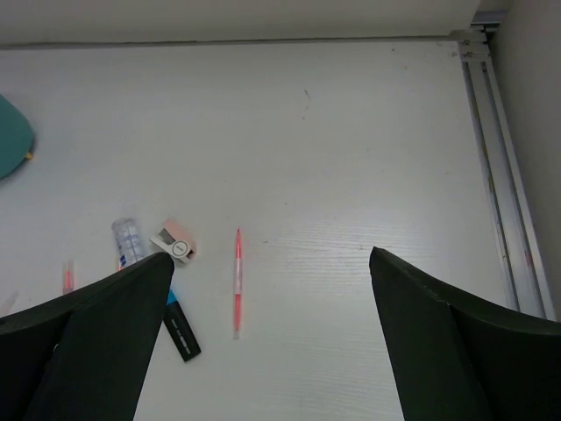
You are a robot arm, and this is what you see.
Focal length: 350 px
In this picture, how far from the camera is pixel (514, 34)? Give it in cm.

56.5 cm

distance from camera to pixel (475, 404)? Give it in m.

0.071 m

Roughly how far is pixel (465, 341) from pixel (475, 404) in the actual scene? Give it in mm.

13 mm

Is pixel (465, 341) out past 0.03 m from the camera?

yes

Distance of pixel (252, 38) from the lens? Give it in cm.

65.7 cm

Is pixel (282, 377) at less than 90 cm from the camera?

yes

